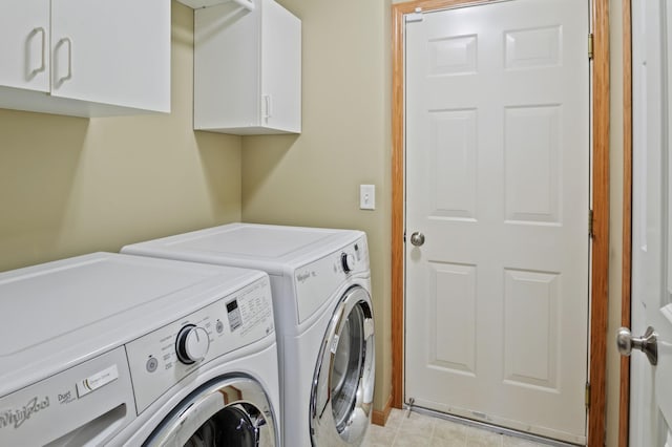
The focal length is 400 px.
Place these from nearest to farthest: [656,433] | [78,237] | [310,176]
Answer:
[656,433] → [78,237] → [310,176]

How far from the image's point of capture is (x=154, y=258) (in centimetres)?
134

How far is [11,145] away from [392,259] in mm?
1632

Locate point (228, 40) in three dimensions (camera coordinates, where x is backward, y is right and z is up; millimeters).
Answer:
(-1816, -485, 825)

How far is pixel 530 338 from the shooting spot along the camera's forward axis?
1.94m

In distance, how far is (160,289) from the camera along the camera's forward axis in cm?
96

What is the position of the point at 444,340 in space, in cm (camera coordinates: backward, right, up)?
(-210, 57, -61)

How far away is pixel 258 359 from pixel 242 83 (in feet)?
4.17

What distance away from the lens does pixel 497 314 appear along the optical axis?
2000 mm

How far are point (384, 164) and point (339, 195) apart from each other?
0.93ft

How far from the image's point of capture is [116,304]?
851 millimetres

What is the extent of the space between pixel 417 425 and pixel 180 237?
1.49 m

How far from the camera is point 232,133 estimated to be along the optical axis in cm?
215

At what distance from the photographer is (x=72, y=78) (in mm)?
1021

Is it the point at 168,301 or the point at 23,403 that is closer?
the point at 23,403

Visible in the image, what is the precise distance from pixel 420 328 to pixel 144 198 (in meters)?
1.49

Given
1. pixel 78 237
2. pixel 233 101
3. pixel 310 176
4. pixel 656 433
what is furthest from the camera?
pixel 310 176

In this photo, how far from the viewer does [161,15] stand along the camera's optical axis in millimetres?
1271

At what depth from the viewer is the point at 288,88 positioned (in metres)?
2.00

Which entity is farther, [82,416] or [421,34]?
[421,34]

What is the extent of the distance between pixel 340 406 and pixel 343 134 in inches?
50.1

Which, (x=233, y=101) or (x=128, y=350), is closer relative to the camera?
(x=128, y=350)

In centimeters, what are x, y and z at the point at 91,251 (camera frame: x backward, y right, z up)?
(-147, -89, -10)
